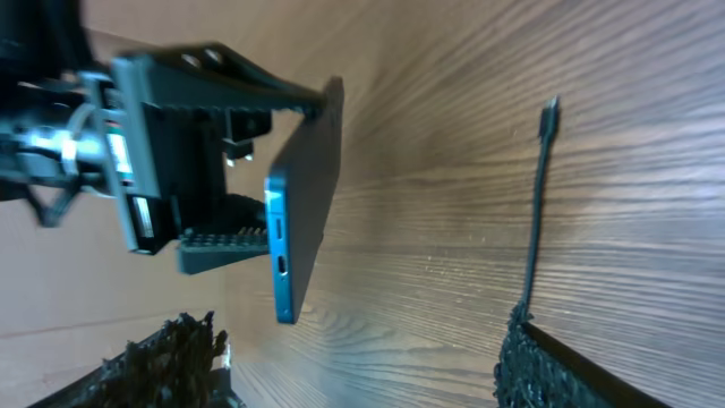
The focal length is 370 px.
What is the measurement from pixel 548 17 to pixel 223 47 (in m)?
0.222

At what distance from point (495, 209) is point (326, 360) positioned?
34.5cm

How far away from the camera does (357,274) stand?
1.488ft

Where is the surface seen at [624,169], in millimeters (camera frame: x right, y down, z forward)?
(161, -20, 221)

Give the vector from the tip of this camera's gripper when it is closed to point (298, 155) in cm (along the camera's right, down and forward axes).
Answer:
(-2.3, -5.3, 4.9)

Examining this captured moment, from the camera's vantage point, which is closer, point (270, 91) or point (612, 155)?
point (270, 91)

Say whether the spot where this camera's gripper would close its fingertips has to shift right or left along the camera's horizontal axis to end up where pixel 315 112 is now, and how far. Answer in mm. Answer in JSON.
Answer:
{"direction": "left", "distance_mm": 21}

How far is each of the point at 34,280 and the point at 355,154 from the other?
2.228ft

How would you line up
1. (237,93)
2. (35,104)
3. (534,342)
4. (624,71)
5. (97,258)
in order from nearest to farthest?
(534,342) < (237,93) < (35,104) < (624,71) < (97,258)

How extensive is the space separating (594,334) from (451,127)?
0.634 ft

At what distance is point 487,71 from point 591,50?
3.11 inches

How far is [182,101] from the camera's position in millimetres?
164

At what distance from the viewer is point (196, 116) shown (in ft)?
0.702

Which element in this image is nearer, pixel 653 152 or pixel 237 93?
pixel 237 93

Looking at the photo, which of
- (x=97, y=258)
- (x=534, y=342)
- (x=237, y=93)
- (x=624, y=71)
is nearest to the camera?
(x=534, y=342)

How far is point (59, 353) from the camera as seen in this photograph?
0.697 metres

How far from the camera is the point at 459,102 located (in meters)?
0.324

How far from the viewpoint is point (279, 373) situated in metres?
0.655

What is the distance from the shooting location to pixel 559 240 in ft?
0.832

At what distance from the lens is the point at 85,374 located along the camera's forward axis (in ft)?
2.360

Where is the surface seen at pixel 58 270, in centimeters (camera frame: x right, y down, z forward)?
(-58.6, 13.2, 70.9)

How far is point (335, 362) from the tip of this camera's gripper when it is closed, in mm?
439

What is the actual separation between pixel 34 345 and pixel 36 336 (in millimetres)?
16

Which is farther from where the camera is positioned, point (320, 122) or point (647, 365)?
point (647, 365)

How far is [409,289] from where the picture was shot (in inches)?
14.81

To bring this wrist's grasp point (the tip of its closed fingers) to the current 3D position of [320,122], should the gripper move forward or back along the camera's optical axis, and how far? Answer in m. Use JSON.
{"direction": "forward", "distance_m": 0.084}

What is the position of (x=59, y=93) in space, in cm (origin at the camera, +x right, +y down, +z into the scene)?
(-16.6, -6.0, 20.2)
